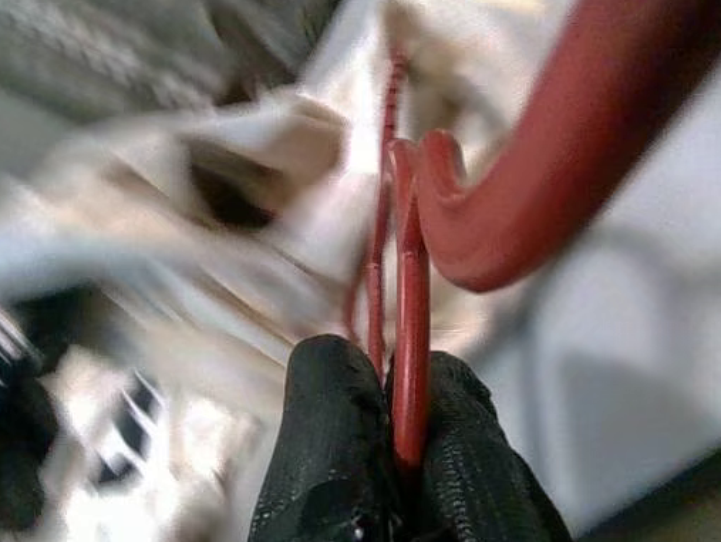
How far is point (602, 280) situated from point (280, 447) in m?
0.10

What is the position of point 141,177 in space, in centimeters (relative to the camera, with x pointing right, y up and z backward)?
(-7.1, 3.0, -18.1)

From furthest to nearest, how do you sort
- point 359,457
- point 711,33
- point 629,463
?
point 629,463
point 359,457
point 711,33

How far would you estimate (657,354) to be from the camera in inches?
4.77

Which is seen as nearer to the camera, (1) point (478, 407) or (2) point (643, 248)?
(1) point (478, 407)

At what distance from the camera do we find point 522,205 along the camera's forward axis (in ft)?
0.16

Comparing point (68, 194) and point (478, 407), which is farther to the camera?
point (68, 194)

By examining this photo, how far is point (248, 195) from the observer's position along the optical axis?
194 mm

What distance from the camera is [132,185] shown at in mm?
180

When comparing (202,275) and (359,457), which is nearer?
(359,457)

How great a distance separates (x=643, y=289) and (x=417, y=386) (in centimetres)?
8.5

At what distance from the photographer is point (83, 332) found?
187mm

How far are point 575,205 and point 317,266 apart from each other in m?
0.13

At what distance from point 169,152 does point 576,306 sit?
0.431 feet

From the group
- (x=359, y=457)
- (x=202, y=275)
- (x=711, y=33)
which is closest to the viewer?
(x=711, y=33)

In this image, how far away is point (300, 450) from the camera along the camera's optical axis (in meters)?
0.06

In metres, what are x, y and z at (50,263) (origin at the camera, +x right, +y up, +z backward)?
(-0.094, 0.002, -0.168)

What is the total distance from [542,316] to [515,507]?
101 millimetres

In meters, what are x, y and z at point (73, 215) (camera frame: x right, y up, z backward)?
(-0.088, 0.017, -0.170)

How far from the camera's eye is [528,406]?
145mm

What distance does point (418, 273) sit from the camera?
70 millimetres

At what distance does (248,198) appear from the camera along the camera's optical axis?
0.635 feet

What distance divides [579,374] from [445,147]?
8.9 centimetres
